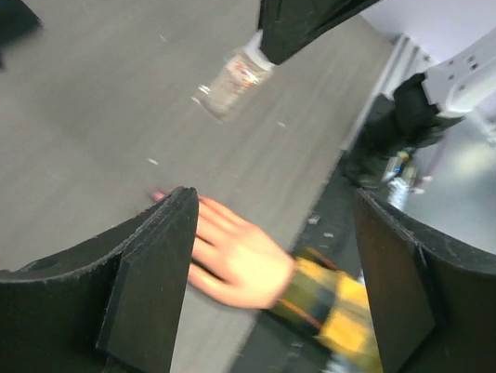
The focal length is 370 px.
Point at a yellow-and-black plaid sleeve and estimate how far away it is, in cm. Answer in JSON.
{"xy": [324, 302], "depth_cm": 37.9}
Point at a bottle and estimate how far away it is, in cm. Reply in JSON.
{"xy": [248, 70], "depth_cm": 17.1}
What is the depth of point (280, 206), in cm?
45.8
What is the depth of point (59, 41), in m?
0.398
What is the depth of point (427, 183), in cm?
61.6
